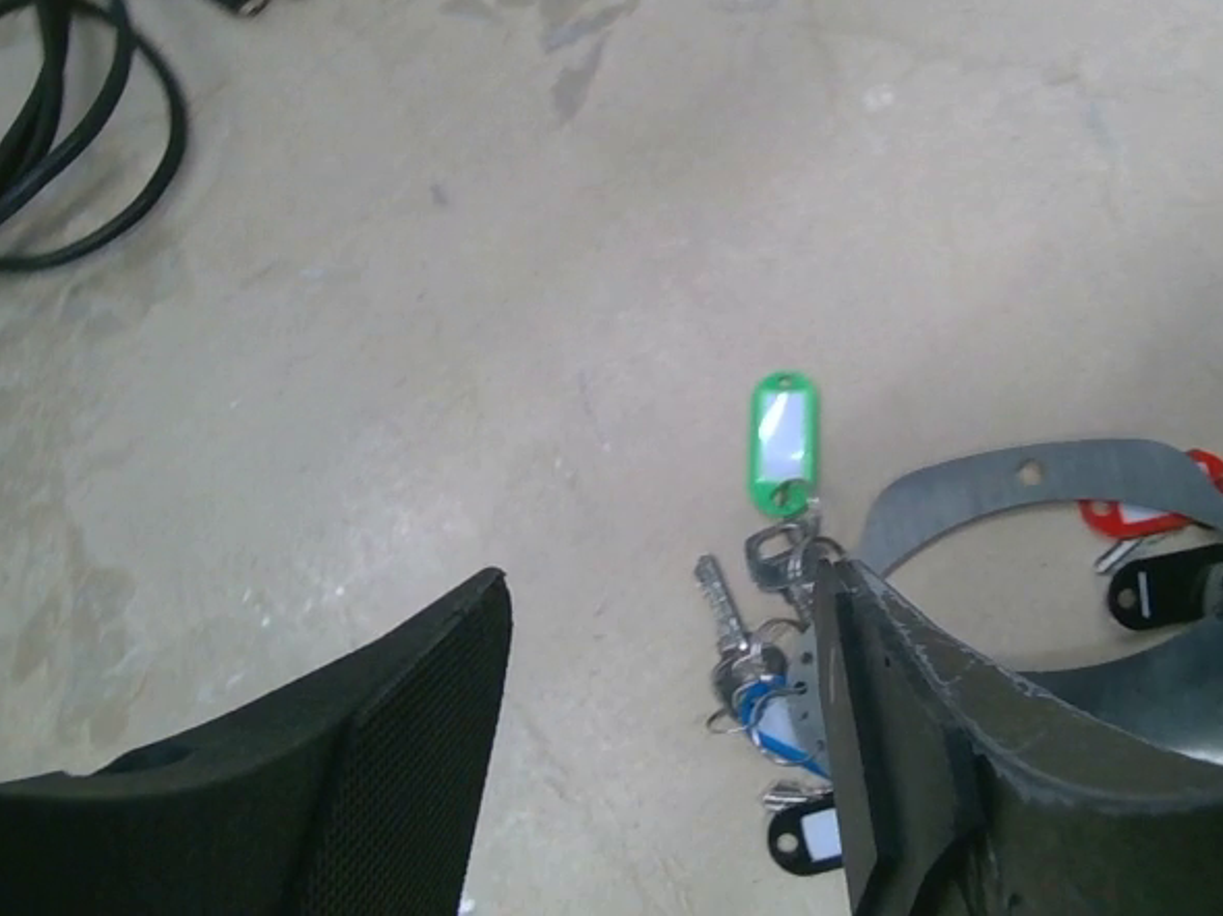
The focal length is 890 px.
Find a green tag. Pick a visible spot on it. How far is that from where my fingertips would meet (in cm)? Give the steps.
Where the fingertips would meet: at (674, 572), depth ≈ 14.8 cm
Green tag: at (784, 396), depth ≈ 29.8 cm
Ahead = object depth - fingertip depth = 29.8 - 14.8 = 15.0 cm
Right of the fingertips ≈ 2.9 cm
Down from the fingertips ≈ -3.4 cm
Total distance = √(ahead² + right² + down²) = √(15.0² + 2.9² + (-3.4)²) = 15.7 cm
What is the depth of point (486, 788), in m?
0.28
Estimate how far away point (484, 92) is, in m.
0.33
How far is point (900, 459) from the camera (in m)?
0.29
